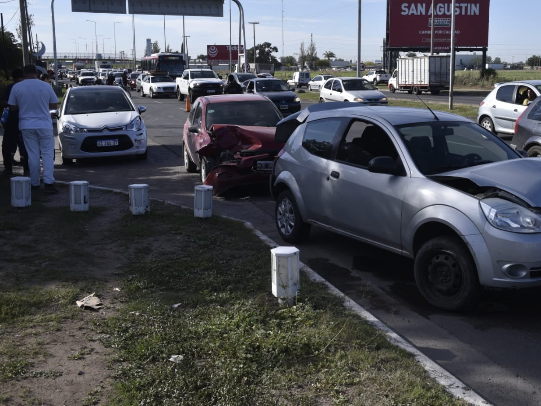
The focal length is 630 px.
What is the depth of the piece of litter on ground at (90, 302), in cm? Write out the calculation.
Endpoints: (78, 306), (97, 297)
Physical span: about 17.7 cm
Span in pixels = sqrt((97 - 78)^2 + (306 - 297)^2) = 21 px
Distance from the camera = focal length * physical span / span in pixels = 630 * 17.7 / 21 = 531.0 cm
